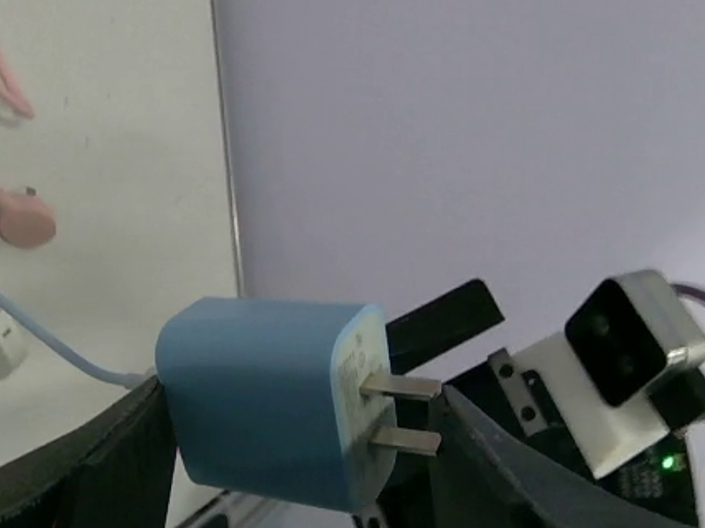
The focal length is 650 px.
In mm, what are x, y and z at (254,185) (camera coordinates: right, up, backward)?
(-134, 107, -893)

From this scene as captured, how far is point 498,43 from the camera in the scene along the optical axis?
804mm

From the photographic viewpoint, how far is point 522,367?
0.27m

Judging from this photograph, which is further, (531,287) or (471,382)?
(531,287)

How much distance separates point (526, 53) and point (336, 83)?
23.7 cm

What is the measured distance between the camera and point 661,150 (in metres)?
0.76

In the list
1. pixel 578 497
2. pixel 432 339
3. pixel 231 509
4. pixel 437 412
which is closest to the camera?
pixel 578 497

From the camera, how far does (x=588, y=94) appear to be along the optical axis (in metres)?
0.78

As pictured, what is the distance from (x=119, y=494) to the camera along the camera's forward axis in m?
0.10

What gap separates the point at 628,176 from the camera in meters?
0.77

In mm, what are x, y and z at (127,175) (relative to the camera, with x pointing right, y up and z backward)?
(-212, 83, -609)

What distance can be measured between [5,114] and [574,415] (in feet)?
1.43

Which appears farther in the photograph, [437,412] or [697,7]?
[697,7]

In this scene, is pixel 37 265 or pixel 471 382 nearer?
pixel 471 382

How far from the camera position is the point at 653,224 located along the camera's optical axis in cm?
76.2

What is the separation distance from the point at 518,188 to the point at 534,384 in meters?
0.56

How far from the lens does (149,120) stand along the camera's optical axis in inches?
25.87

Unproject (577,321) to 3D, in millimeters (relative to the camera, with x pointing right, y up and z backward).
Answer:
(91, -24, -262)

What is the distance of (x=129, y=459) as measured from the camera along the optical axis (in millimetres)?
101

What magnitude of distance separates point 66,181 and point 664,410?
0.47 meters

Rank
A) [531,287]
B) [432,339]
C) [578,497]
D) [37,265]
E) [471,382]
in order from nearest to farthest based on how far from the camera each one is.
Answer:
[578,497], [432,339], [471,382], [37,265], [531,287]

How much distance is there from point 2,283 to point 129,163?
0.20m

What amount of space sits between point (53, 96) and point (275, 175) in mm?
389
